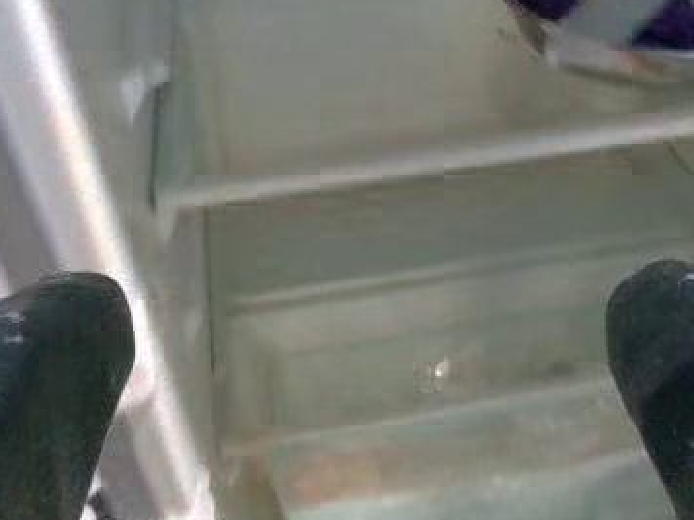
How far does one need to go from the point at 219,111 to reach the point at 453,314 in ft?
0.730

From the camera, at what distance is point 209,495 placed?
372mm

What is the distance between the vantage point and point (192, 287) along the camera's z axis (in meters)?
0.419

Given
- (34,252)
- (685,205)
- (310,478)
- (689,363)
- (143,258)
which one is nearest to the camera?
(689,363)

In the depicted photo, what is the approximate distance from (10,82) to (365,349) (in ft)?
1.321

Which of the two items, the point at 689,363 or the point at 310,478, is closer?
the point at 689,363

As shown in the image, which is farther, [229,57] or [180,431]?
[229,57]

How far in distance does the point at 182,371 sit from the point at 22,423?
0.916 feet

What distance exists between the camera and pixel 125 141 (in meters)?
0.284

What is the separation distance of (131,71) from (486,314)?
1.115ft

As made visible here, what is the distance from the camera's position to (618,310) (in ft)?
0.337

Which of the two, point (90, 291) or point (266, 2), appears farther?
point (266, 2)

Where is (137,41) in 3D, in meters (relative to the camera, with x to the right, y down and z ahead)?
(-0.089, -0.092, 0.333)

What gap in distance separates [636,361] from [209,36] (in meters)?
0.481

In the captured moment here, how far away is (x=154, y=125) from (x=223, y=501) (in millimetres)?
200

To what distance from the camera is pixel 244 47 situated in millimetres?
542

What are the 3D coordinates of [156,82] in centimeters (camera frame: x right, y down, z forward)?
(-8.9, -8.3, 37.0)

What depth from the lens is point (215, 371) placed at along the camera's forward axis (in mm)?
472

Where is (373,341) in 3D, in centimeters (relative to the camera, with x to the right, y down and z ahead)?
(1.8, 5.9, 56.6)

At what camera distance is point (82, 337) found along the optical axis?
0.284 ft

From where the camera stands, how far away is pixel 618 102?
0.369 metres

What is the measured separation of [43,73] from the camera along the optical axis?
0.198m

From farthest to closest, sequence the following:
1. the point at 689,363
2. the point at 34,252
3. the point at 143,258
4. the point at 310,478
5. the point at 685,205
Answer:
the point at 685,205 > the point at 310,478 > the point at 143,258 > the point at 34,252 > the point at 689,363
